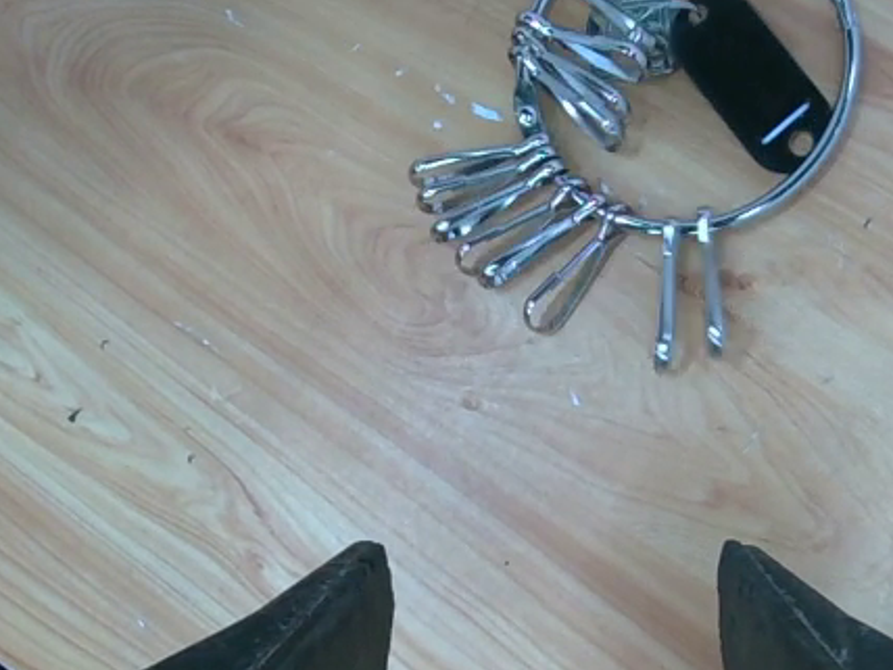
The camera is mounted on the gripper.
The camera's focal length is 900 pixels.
Question: Not the length, the width: how wide is the black tag located at (x=737, y=63)?
Answer: 2.1 centimeters

Question: Let me know the length of the black tag located at (x=737, y=63).
Answer: 4.4 centimeters

